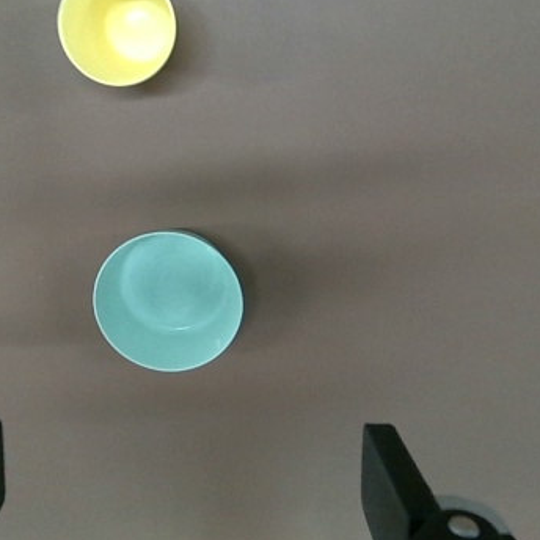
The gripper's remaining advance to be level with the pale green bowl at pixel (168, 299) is 37 cm.
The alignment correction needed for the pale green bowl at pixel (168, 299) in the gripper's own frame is 4 cm left and 5 cm down.
